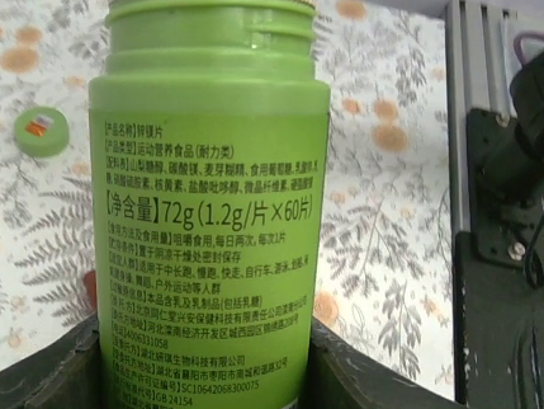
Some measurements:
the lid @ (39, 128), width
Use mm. 48 millimeters
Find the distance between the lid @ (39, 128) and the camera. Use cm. 46.1 centimeters
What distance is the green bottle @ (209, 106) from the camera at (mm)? 81 millimeters
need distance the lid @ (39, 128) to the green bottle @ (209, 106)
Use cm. 42.2 centimeters
